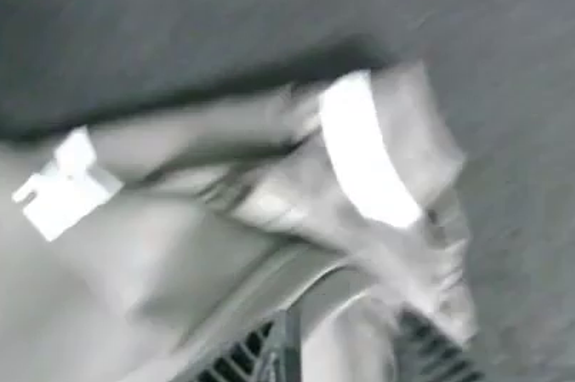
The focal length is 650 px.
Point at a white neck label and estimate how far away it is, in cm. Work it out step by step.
Location: (368, 150)
Endpoints: (333, 169), (386, 148)
Size in the image = √((386 − 333)² + (169 − 148)²) = 57 px
Real size ≈ 1.9 cm
Distance from the camera = focal length × real size / size in the image = 650 × 1.9 / 57 = 21.7 cm
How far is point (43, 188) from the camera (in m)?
0.218
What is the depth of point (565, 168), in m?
0.223
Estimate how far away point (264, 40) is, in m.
0.221
